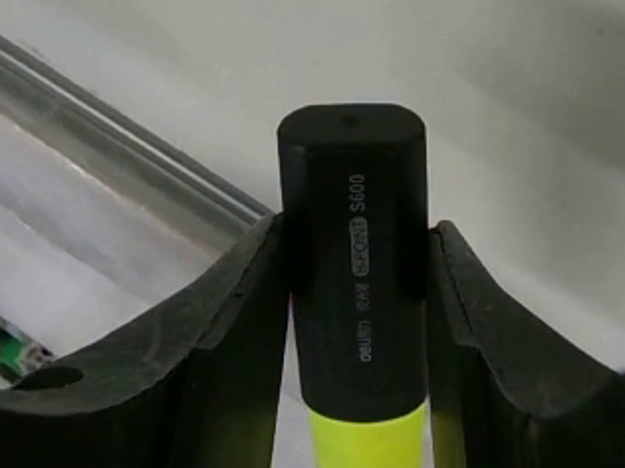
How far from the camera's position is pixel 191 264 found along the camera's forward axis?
1.262 feet

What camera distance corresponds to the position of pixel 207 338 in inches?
3.60

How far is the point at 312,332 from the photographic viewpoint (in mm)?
149

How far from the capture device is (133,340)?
92mm

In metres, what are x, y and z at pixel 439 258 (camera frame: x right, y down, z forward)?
(0.020, 0.004, 0.120)

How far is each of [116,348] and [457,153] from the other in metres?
0.137

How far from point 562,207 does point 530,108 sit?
0.035 m

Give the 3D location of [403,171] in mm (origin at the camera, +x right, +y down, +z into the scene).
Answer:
(15, -10, 128)

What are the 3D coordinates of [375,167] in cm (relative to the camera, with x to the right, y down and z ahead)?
(1.0, -1.1, 12.7)

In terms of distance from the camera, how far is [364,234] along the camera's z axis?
0.439 ft

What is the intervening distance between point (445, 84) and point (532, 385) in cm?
12.7

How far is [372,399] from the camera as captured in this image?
0.156 m

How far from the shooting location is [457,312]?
3.83 inches

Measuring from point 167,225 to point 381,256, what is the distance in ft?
0.788

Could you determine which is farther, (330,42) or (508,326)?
(330,42)

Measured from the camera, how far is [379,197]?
130 millimetres

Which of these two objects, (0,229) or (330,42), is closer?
(330,42)

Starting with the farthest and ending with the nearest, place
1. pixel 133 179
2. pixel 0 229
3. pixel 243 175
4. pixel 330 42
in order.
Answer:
pixel 0 229, pixel 133 179, pixel 243 175, pixel 330 42

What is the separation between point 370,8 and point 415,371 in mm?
86

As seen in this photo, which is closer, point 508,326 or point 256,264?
point 508,326

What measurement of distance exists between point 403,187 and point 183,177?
0.679 feet

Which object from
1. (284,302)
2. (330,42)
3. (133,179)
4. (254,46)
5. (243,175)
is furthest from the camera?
(133,179)

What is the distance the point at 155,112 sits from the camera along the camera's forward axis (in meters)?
0.294
